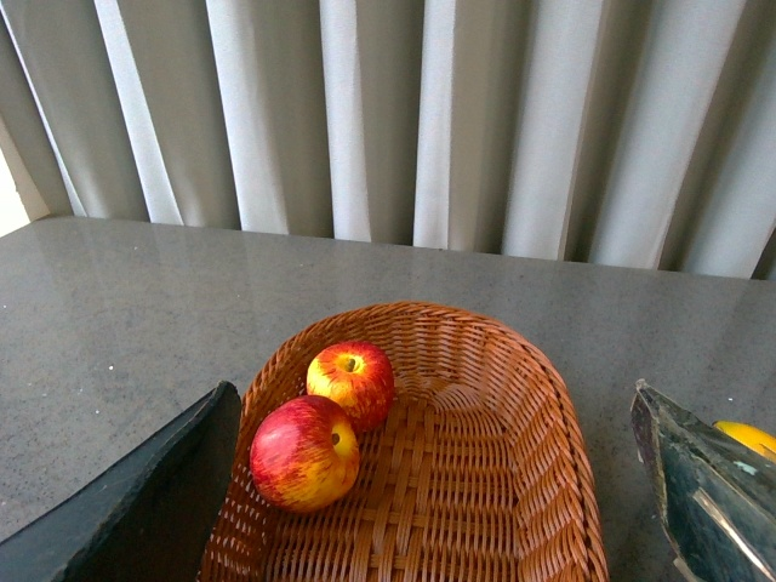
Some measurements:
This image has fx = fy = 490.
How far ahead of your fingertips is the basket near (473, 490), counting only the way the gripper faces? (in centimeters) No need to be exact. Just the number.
15
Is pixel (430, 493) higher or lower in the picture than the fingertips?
lower
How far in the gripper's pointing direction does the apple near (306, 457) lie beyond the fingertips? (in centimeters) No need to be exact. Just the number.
13
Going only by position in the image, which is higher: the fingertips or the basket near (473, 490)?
the fingertips
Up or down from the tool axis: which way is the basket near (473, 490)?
down
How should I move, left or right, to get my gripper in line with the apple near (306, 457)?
left
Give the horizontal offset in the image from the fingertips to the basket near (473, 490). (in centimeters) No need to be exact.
5 to the right
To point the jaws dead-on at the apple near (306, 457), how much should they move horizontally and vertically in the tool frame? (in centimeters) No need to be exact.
6 to the left / 16 down
